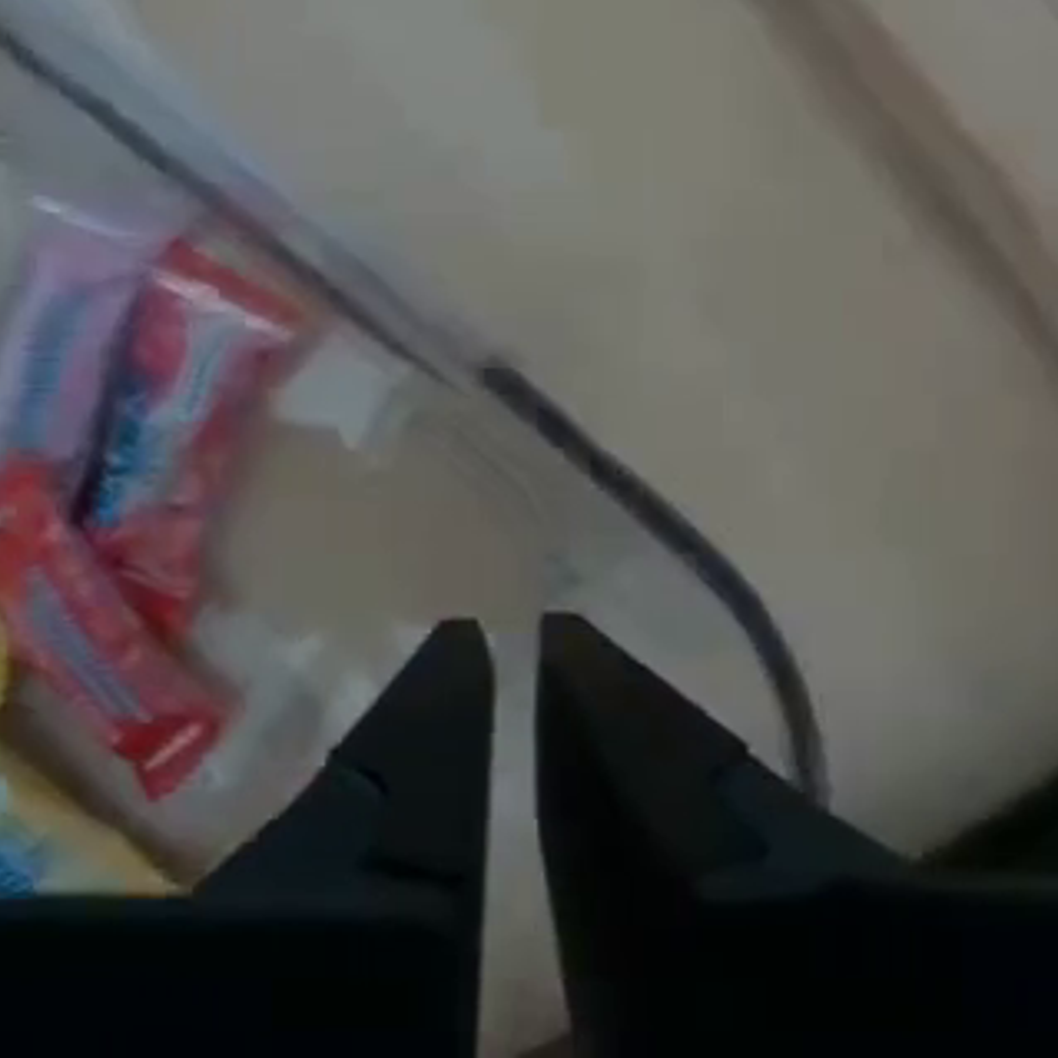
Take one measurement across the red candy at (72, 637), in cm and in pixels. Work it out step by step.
Physical span: about 2.0 cm
Edges: (30, 669), (123, 600)
Apparent span = sqrt((123 - 30)^2 + (669 - 600)^2) = 116 px
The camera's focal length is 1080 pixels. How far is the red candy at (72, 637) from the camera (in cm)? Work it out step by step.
Distance from the camera = focal length * physical span / apparent span = 1080 * 2.0 / 116 = 18.6 cm
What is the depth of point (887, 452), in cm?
18.3
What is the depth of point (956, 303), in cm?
18.0
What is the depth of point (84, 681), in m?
0.18
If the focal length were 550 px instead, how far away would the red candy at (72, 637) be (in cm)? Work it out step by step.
Distance from the camera = focal length * physical span / apparent span = 550 * 2.0 / 116 = 9.5 cm
